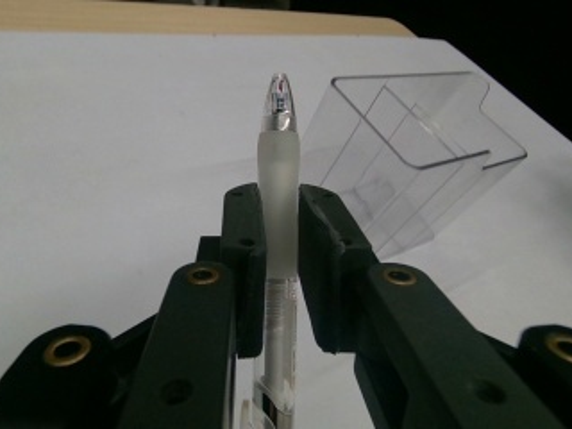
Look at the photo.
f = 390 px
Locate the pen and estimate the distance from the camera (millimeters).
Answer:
(279, 188), 103 millimetres
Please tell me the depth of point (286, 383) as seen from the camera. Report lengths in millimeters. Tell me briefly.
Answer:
Point (286, 383) sits about 95 millimetres away.
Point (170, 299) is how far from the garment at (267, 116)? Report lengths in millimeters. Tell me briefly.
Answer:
I can't see the garment here.
